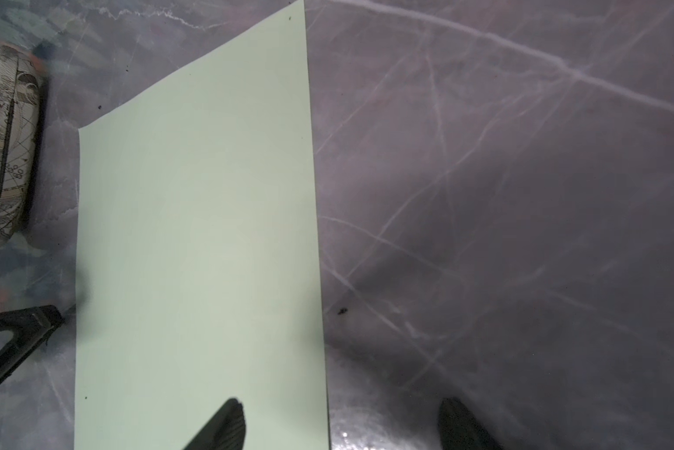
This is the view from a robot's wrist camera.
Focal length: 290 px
* **sideways offset of the paper at (202,327) from fingertips:** left by 6.8 cm
